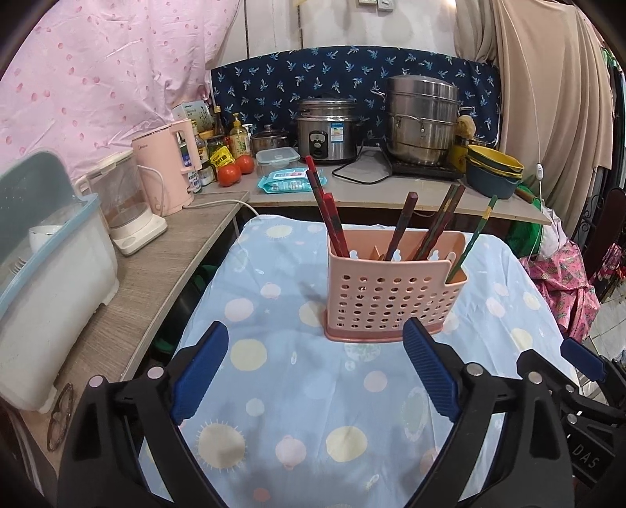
[request] what depth is the spot at pixel <130, 341> at
(in m)
[reply] 0.262 meters
[request] camera to the spot at pixel <369, 145> distance pls
(in m)
[reply] 1.099 meters
[request] how far apart the spot at pixel <412, 274> and the spot at pixel <306, 288>
(in m)
[reply] 0.203 meters
